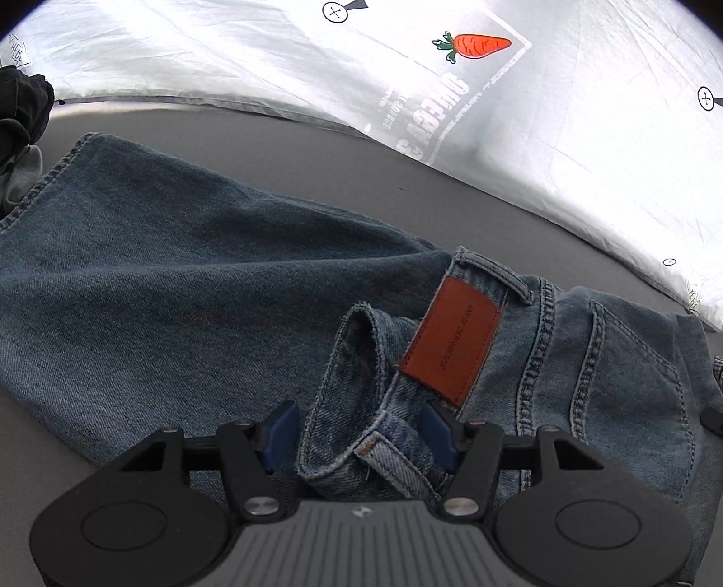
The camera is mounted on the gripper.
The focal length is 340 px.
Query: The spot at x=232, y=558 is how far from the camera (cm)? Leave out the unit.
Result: 4.5
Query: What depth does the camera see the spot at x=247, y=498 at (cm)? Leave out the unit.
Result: 6.3
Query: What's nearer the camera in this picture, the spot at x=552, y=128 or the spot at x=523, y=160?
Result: spot at x=552, y=128
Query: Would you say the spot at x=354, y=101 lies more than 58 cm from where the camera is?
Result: Nope.
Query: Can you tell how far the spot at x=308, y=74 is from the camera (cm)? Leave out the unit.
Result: 26.9
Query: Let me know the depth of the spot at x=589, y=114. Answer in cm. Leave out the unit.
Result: 22.4
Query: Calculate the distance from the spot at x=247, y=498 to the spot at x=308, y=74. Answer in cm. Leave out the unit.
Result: 36.1
